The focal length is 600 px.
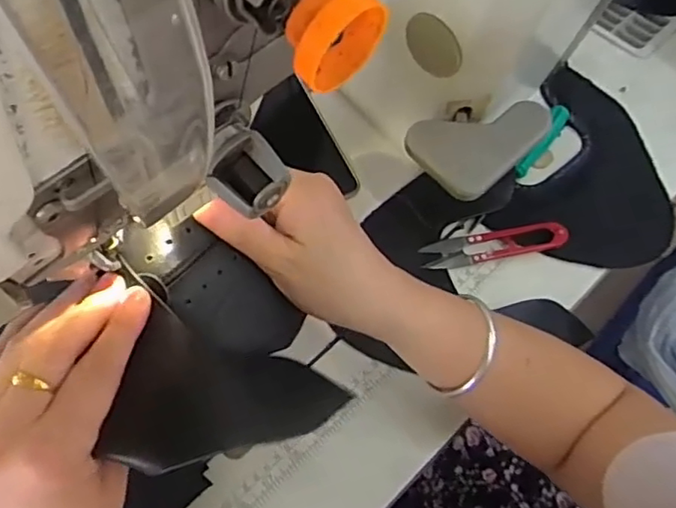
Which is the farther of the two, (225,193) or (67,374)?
(67,374)

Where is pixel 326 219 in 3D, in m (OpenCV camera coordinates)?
(-0.006, -0.017, 0.300)

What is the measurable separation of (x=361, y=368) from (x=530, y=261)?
163 mm

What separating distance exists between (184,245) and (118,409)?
82 mm

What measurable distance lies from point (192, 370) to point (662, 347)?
0.484m

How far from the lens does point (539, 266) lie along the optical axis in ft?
1.626

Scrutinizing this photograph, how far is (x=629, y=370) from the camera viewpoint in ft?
2.007

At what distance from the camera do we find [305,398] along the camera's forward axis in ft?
1.013

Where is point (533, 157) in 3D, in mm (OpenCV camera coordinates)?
(169, -84, 528)

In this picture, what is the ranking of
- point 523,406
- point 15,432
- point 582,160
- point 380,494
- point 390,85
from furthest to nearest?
point 582,160
point 390,85
point 380,494
point 523,406
point 15,432

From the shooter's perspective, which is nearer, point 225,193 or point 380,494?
point 225,193

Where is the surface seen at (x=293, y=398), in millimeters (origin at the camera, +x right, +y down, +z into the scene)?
(-23, 73, 304)

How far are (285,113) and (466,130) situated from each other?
172 mm

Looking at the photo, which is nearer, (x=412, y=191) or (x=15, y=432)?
(x=15, y=432)

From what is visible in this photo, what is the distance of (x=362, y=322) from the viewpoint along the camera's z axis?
31.2 cm

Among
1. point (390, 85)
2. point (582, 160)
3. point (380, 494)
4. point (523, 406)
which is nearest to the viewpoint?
point (523, 406)

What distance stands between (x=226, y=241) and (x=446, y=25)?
21.0 centimetres

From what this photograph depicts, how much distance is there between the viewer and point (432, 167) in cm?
43.9

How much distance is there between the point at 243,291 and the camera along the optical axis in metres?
0.317

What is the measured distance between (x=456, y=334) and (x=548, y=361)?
69 mm

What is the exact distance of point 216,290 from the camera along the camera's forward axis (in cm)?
30.5

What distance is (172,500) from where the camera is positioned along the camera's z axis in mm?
408

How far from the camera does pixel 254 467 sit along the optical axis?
0.430 meters
